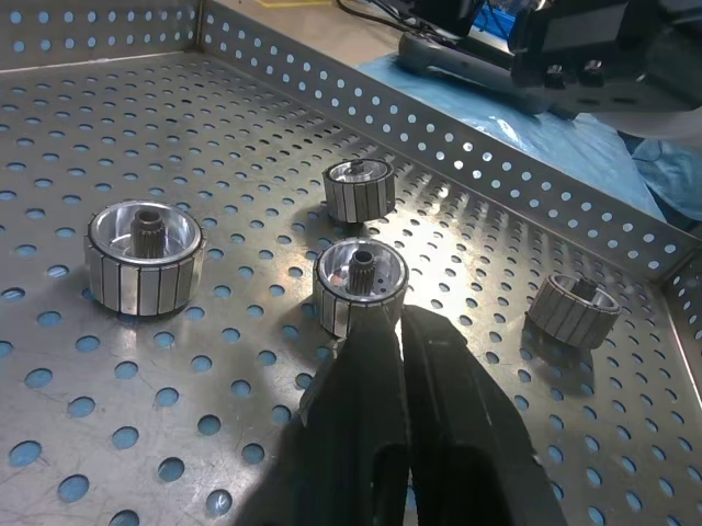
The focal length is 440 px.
the spot at x=218, y=217 compared to the spot at x=93, y=112, nearer: the spot at x=218, y=217
the spot at x=363, y=219 distance from lens: 21.6 cm
the spot at x=193, y=190 or the spot at x=497, y=123 farther away: the spot at x=497, y=123
the spot at x=452, y=100 observed depth: 47.4 cm
depth of the spot at x=448, y=176: 31.7 cm
real distance the spot at x=452, y=100 to the spot at x=363, y=219: 32.3 cm
